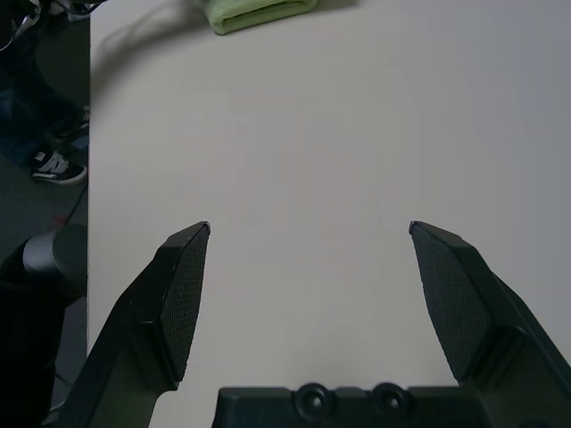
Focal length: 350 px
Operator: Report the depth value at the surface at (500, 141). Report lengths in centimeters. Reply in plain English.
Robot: Seen from the camera, the surface at (500, 141) lies at a depth of 29.0 cm.
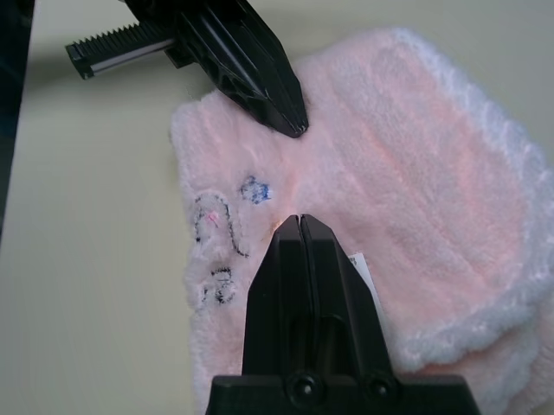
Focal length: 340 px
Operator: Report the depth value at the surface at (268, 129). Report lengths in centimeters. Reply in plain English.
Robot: Seen from the camera, the surface at (268, 129) lies at a depth of 16.7 cm.
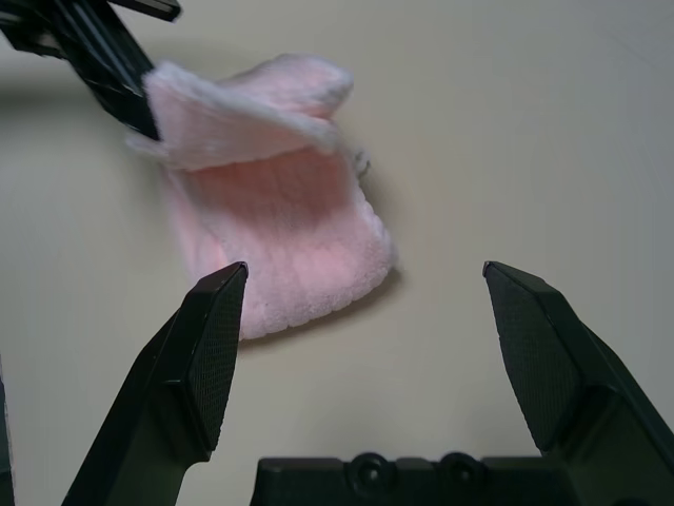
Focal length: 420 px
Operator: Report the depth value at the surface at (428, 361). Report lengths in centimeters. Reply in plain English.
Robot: Seen from the camera, the surface at (428, 361) lies at a depth of 25.5 cm.
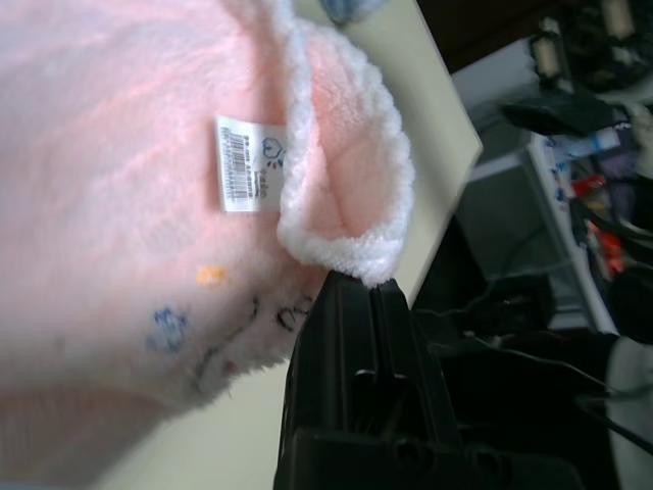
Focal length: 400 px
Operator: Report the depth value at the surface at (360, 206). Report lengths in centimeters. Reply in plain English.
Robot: Seen from the camera, the surface at (360, 206) lies at a depth of 13.6 cm.
